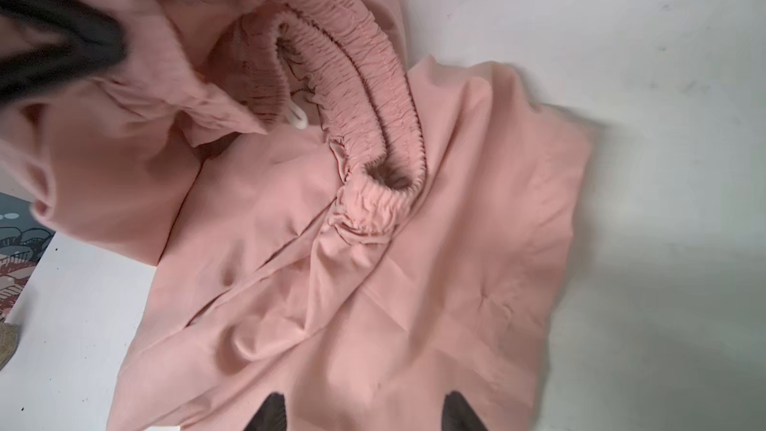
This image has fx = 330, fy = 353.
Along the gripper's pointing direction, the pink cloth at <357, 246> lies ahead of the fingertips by 4 in.
